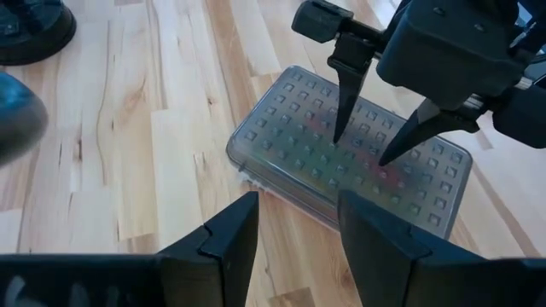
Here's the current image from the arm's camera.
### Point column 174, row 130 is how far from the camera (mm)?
328 mm

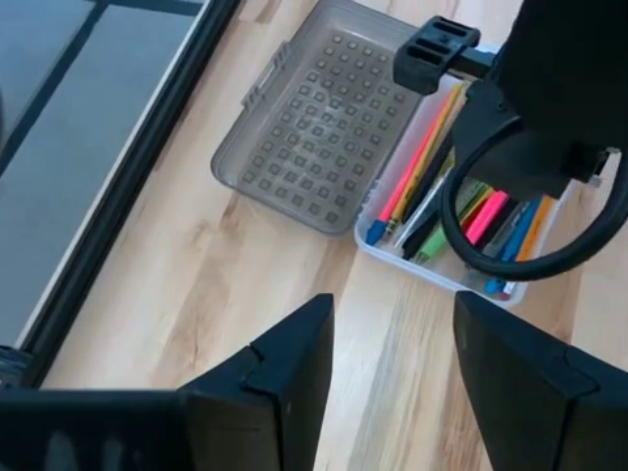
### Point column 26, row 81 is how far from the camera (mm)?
1840 mm

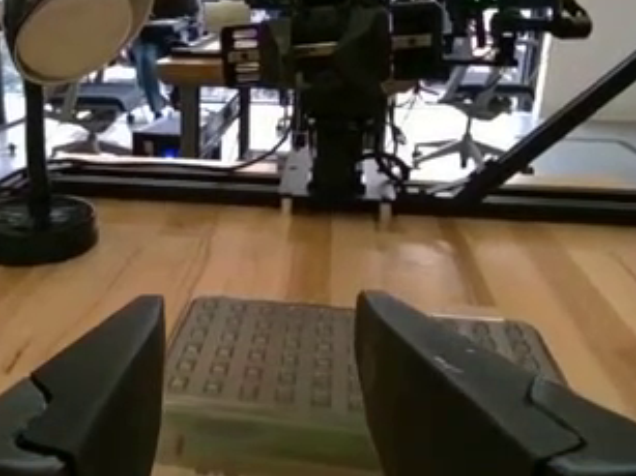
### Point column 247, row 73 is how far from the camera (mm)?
589 mm

